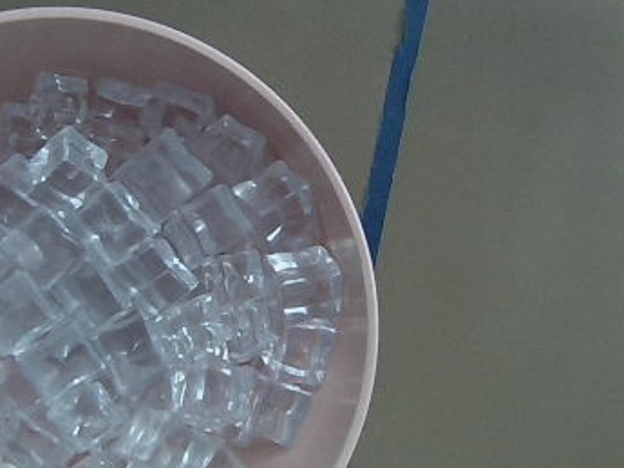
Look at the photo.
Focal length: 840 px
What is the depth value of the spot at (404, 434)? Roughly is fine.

About 0.36 metres.

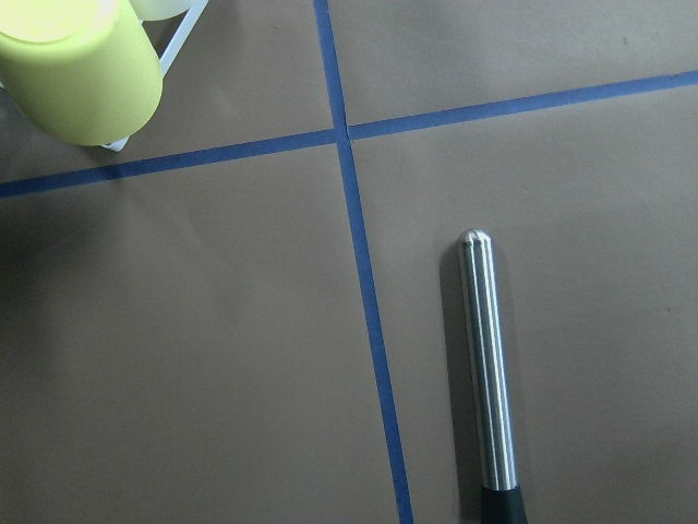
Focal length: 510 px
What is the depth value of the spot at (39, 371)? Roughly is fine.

About 0.35 metres.

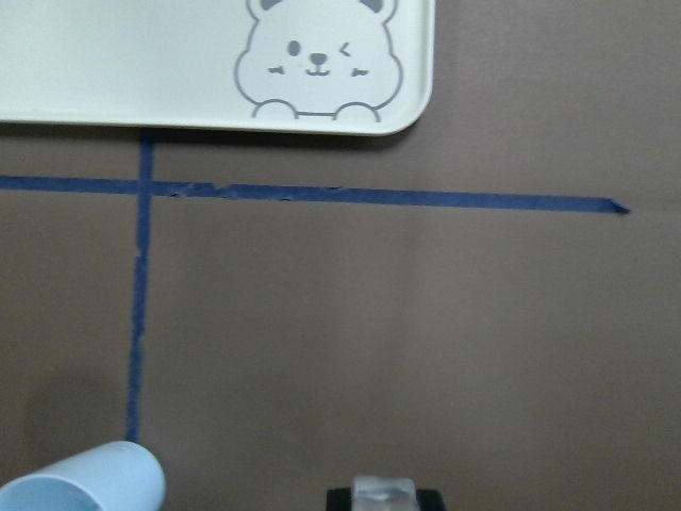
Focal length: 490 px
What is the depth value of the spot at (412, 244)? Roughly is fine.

About 0.33 metres.

